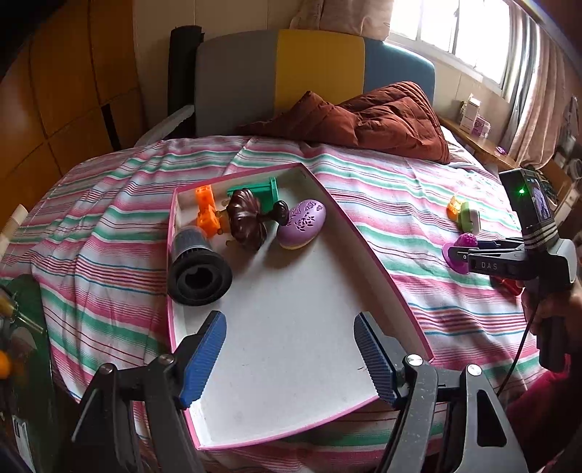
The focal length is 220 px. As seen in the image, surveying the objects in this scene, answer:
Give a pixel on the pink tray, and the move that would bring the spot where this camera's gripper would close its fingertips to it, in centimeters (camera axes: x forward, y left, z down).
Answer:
(365,249), offset (8.0, -7.5, -4.0)

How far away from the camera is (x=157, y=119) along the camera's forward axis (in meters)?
1.024

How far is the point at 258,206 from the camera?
0.224 meters

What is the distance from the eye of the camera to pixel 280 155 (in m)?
0.384

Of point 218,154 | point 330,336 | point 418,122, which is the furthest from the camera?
point 418,122

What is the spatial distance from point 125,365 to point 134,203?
0.268 meters

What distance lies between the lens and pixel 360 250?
22.0cm

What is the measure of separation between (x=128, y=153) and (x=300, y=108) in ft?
1.530

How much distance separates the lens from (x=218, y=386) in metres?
0.150

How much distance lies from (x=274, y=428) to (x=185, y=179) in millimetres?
366

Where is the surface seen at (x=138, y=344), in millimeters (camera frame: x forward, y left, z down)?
(165, 143, 85)

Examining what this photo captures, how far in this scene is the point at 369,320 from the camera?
0.100 metres

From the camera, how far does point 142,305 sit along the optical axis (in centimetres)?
19.4

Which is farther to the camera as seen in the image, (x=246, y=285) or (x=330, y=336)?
(x=246, y=285)

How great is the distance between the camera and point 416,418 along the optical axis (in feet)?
0.147

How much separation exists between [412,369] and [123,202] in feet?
1.403

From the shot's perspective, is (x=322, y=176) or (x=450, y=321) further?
(x=322, y=176)

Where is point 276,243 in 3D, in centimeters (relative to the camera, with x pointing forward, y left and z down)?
(24.4, 1.4, -1.2)
